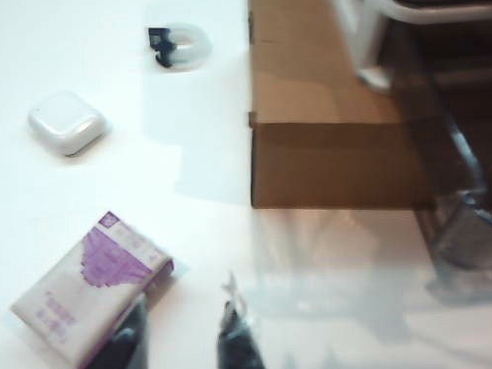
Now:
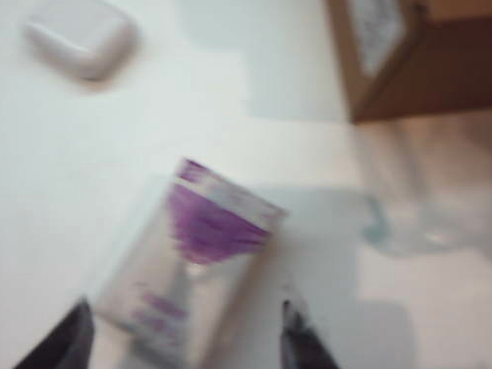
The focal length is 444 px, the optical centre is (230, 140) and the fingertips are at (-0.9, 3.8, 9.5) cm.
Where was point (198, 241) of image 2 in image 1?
[97, 268]
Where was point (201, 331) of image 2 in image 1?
[84, 335]
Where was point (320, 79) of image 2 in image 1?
[235, 172]
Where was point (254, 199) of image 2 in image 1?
[150, 247]
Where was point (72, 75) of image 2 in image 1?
[55, 151]
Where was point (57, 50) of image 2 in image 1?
[45, 134]
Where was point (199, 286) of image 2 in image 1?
[90, 301]
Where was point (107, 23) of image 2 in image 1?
[83, 118]
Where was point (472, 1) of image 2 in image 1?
[289, 113]
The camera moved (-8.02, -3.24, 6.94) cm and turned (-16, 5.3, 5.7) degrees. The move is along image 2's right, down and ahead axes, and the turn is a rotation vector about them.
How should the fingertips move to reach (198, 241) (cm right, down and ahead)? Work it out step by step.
Same point in image 1: (97, 268)
Lens distortion: small
Corrected for the turn = (97, 268) rotated by (16, -5.3, -5.7) degrees = (65, 157)
Shift in x = 65 - 198 = -133 px
Pixels from centre = 65 - 230 = -165 px
Depth = (focal length · move right - pixels from centre · move ahead) / shift = (444 · (-8.02) - (-165) · 6.94) / (-133) = (-3560.88 - (-1145.1)) / (-133) = -2415.78 / (-133) = 18.2 cm
Right of the camera = (x - centre x) · depth / focal length = (198 - 230) · 18.2 / 444 = -1.3 cm
Down from the camera = (y - centre y) · depth / focal length = (241 - 140) · 18.2 / 444 = 4.1 cm
Offset = (right, down, depth) - fingertips = (-1.3, 4.1, 18.2) - (-0.9, 3.8, 9.5) = (-0.4, 0.3, 8.7) cm
Between the fingers? no
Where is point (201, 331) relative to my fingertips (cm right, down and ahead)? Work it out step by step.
Same point in image 1: (84, 335)
Lens distortion: small
Corrected for the turn = (84, 335) rotated by (16, -5.3, -5.7) degrees = (64, 218)
Shift in x = 64 - 201 = -137 px
Pixels from centre = 64 - 230 = -166 px
Depth = (focal length · move right - pixels from centre · move ahead) / shift = (444 · (-8.02) - (-166) · 6.94) / (-137) = (-3560.88 - (-1152.04)) / (-137) = -2408.84 / (-137) = 17.6 cm
Right of the camera = (x - centre x) · depth / focal length = (201 - 230) · 17.6 / 444 = -1.1 cm
Down from the camera = (y - centre y) · depth / focal length = (331 - 140) · 17.6 / 444 = 7.6 cm
Offset = (right, down, depth) - fingertips = (-1.1, 7.6, 17.6) - (-0.9, 3.8, 9.5) = (-0.2, 3.8, 8.1) cm
Between the fingers? no
